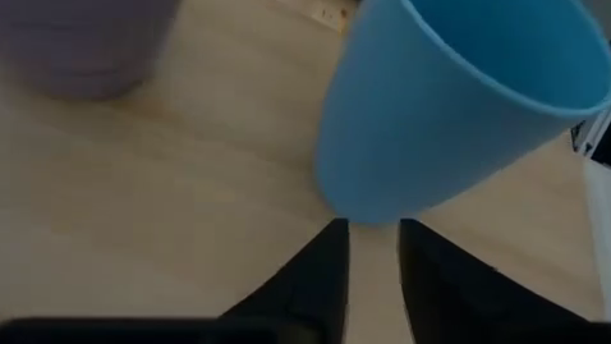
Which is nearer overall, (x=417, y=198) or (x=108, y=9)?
(x=108, y=9)

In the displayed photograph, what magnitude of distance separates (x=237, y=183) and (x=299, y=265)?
9.4 cm

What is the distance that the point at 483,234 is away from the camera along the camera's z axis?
0.191m

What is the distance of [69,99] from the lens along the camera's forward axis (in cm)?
16.5

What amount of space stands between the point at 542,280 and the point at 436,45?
5.82 inches

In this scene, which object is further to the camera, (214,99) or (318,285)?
(214,99)

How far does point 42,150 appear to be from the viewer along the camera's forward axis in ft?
0.504

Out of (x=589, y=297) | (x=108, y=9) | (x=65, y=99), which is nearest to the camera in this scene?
(x=108, y=9)

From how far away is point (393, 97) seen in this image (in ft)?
0.378

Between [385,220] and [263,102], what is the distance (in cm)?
7.5

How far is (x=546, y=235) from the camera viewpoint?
0.203 metres

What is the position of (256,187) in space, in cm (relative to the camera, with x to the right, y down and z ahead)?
(-1.9, 0.6, 16.8)

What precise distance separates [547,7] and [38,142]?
0.603 feet

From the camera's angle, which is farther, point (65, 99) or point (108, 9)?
point (65, 99)

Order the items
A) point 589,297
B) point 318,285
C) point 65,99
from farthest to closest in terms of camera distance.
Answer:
point 589,297 > point 65,99 > point 318,285

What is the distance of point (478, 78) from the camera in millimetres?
95

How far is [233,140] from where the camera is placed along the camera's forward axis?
0.573ft

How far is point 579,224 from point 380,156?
0.154m

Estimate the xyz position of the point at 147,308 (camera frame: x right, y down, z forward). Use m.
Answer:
(-0.052, 0.045, 0.141)

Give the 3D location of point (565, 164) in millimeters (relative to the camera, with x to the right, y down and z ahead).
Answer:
(158, -5, 237)

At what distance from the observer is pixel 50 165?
15.2 cm

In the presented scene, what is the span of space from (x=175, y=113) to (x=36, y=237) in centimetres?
6.5

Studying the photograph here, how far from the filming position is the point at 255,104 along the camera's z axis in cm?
18.6
